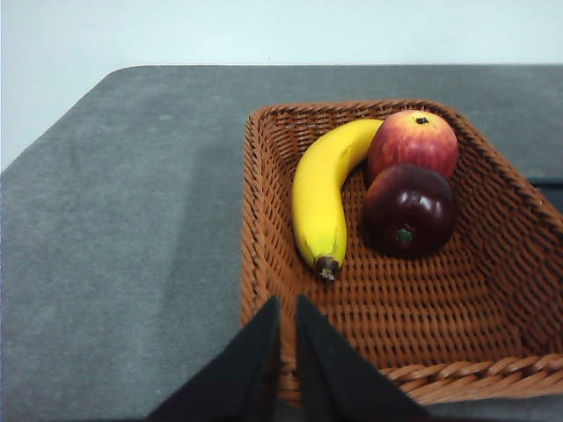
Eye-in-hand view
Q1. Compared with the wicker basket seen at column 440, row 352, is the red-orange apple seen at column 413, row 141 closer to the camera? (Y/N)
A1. N

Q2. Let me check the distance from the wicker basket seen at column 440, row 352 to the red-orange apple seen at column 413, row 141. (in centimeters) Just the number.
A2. 15.3

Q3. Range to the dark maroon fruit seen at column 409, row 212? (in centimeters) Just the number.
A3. 26.1

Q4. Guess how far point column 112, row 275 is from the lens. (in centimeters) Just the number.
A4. 29.0

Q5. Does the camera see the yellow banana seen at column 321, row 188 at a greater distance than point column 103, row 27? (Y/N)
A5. N

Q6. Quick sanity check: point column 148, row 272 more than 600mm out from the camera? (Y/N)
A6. N

